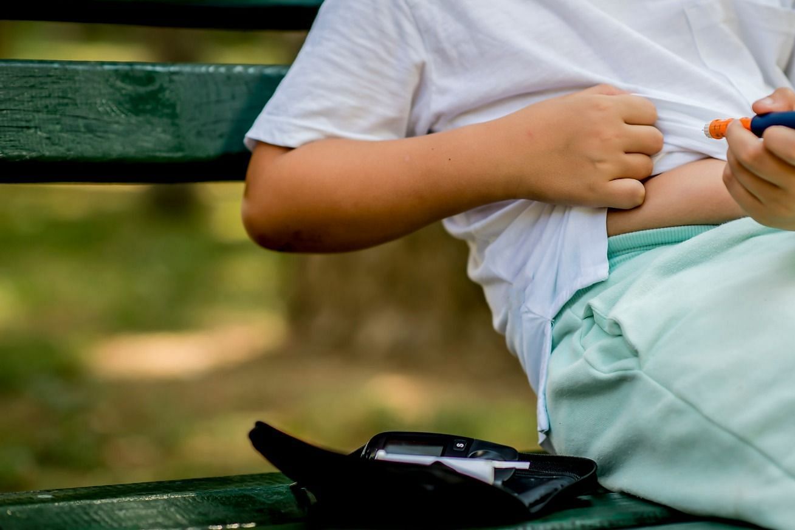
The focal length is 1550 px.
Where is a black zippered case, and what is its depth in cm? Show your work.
Position in the image: (416, 486)
Endpoints: (256, 448), (594, 489)
Apparent span = √((594 - 256)² + (489 - 448)²) = 340 px
Real span ≈ 19.9 cm
Depth = focal length × real span / apparent span = 1550 × 19.9 / 340 = 90.7 cm
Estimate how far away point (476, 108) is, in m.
1.142
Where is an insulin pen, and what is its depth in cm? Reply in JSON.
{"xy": [786, 119], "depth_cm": 89.8}
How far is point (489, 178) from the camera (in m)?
1.085
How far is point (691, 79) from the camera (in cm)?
112.4
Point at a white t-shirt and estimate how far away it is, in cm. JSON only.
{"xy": [567, 34], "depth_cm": 113.8}
